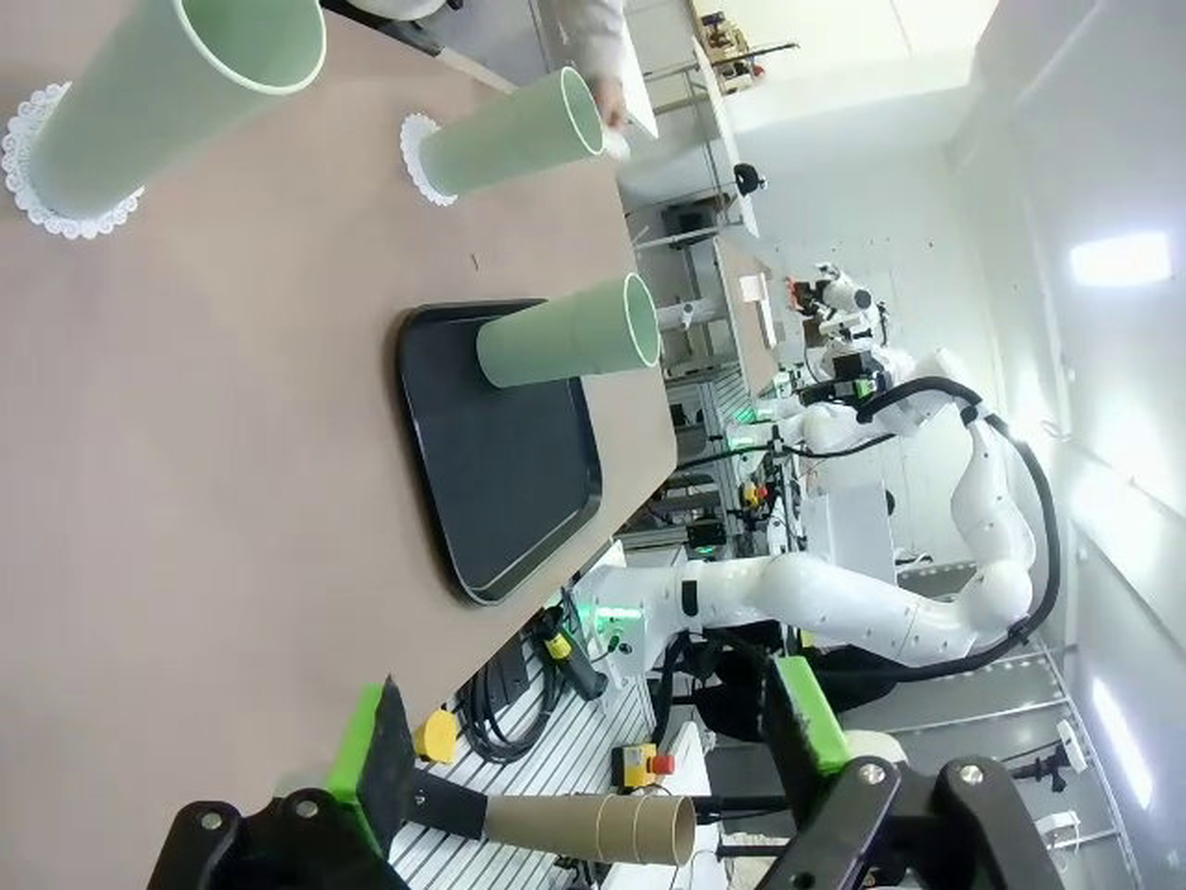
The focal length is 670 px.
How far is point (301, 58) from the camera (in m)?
0.239
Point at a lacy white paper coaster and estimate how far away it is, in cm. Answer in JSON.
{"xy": [417, 128], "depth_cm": 58.1}
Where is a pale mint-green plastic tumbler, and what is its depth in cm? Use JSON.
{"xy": [599, 329], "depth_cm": 56.2}
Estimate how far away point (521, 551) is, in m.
0.645
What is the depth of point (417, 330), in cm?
54.5
